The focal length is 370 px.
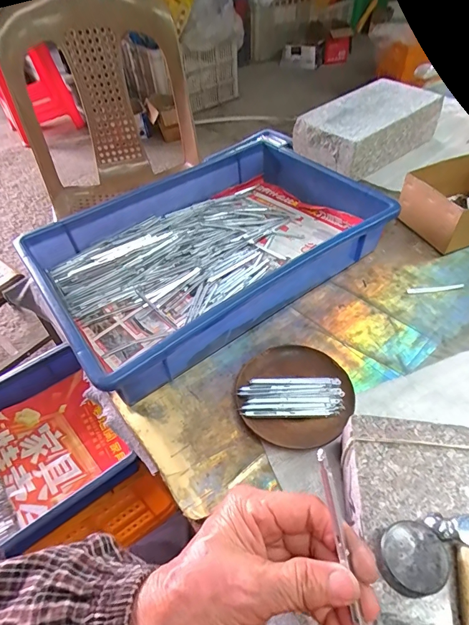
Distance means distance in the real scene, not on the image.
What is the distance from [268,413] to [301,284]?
0.571ft

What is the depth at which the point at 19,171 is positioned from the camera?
171.3 cm

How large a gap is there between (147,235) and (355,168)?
360 mm

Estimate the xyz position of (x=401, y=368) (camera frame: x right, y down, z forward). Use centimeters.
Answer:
(18.1, 6.1, 40.5)

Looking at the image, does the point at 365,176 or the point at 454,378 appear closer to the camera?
the point at 454,378

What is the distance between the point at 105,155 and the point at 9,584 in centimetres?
91.2

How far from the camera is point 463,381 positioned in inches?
15.20

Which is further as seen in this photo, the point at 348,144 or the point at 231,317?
the point at 348,144

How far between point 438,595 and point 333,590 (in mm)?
93

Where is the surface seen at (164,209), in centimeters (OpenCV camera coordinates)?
(-10.9, -16.0, 58.4)

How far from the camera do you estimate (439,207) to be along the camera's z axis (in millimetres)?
495

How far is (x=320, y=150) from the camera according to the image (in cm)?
64.8

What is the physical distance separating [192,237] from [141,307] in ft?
0.429

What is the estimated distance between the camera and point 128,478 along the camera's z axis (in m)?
0.613

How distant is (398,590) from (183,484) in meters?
0.186

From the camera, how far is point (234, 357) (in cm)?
43.4

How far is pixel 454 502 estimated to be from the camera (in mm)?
264

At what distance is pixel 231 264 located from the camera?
0.519 meters

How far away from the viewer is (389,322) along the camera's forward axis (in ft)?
1.471

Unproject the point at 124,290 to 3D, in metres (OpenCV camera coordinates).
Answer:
(-0.145, -0.029, 0.492)

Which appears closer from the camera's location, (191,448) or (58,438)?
(191,448)

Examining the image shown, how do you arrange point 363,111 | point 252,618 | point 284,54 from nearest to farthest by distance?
point 252,618 → point 363,111 → point 284,54

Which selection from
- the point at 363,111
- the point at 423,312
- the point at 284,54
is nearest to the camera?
the point at 423,312
